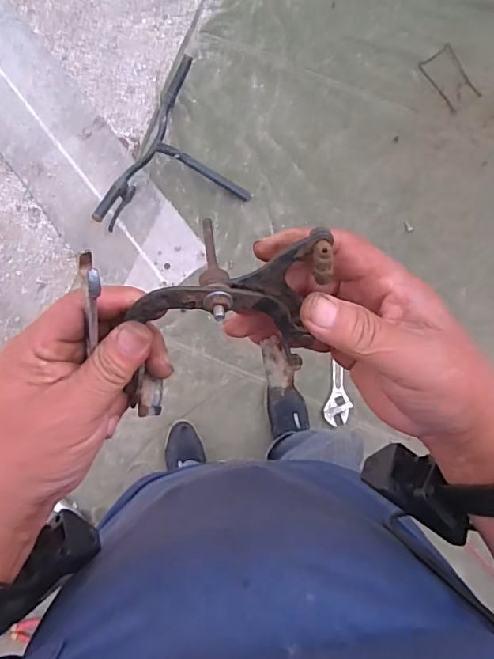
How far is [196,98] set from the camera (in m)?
1.33

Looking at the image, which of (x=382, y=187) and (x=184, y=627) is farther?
(x=382, y=187)

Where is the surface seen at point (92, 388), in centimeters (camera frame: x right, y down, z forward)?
(-7.9, 3.0, 24.9)

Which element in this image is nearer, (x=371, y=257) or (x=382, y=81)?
(x=371, y=257)

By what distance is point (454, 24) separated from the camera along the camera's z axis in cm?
135.9

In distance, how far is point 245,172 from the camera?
1337 mm

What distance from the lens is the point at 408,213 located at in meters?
1.36

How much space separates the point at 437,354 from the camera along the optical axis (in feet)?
0.74

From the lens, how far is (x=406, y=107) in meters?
1.36

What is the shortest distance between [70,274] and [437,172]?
1060 mm

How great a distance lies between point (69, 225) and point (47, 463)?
3.917 ft

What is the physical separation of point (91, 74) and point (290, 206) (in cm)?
67.8

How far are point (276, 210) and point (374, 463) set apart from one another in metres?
1.09

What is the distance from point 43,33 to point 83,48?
0.12 metres

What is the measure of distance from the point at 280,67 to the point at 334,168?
0.33 metres

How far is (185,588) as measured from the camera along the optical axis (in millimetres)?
253

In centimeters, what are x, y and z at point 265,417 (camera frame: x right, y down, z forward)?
(4.6, 22.7, 129.8)

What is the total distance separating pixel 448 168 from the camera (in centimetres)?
135.4

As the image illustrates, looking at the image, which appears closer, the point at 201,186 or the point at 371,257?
the point at 371,257

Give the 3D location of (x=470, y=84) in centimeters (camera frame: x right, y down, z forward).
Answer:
(63.2, -69.5, 136.7)

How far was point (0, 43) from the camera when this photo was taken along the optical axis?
128.0 cm
